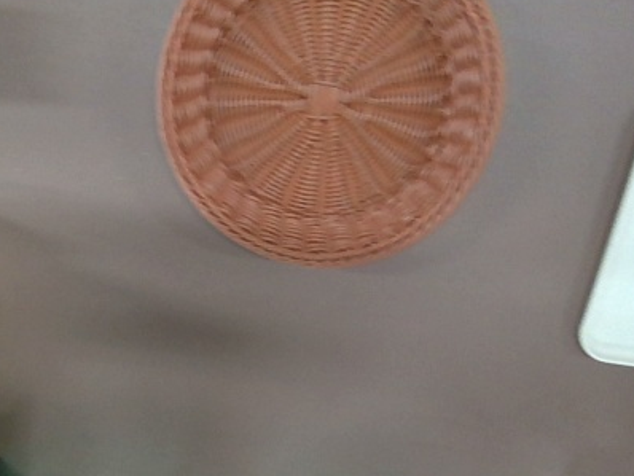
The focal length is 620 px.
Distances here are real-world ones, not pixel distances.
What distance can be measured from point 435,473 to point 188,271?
0.360m

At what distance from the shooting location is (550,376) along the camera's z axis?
66.8 cm

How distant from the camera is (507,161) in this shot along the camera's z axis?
0.614 metres

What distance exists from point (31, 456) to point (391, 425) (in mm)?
423

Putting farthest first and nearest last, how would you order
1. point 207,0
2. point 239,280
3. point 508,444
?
point 508,444, point 239,280, point 207,0

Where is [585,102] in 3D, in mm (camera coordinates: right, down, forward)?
(243, -122, 603)

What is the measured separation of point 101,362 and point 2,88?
0.300 m

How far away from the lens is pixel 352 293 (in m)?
0.643

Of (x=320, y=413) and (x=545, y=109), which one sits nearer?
(x=545, y=109)

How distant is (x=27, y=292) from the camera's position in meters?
0.636

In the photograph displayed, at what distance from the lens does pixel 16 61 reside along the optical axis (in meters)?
0.581

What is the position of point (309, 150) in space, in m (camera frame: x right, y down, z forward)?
(-0.008, -0.082, 0.597)

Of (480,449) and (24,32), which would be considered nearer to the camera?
(24,32)

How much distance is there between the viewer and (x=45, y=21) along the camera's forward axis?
574 mm

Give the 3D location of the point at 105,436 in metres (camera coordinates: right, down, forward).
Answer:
(-0.244, 0.231, 0.679)

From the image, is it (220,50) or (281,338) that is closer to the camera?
(220,50)

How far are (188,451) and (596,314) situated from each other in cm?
46.2

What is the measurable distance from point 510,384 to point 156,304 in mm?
386

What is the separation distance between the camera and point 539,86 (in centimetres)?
59.9

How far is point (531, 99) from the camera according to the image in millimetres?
601

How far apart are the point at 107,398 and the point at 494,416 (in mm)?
430

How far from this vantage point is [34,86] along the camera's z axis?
587mm

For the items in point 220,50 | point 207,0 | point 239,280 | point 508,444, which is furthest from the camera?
point 508,444
